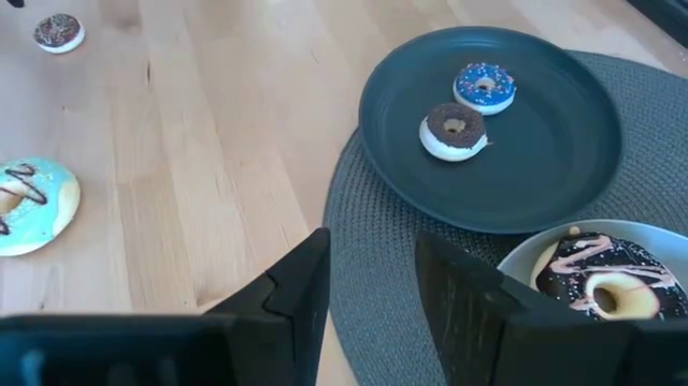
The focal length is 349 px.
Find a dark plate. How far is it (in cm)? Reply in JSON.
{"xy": [559, 170], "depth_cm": 26.1}
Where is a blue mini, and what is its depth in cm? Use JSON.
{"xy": [485, 87], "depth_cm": 29.0}
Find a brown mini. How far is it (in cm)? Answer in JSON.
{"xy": [454, 128], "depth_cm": 27.3}
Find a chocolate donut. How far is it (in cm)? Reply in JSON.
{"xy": [591, 284], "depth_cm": 20.4}
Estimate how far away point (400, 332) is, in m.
0.231
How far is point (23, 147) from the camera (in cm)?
32.8
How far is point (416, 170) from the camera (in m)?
0.274
